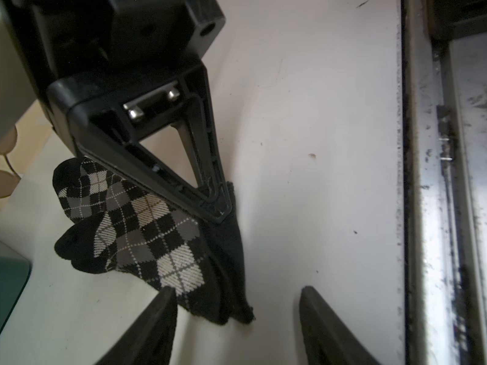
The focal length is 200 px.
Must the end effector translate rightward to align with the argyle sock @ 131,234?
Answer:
no
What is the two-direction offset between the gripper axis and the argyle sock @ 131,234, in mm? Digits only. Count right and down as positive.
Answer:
(-98, 37)
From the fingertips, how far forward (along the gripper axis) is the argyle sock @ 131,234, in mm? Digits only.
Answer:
88
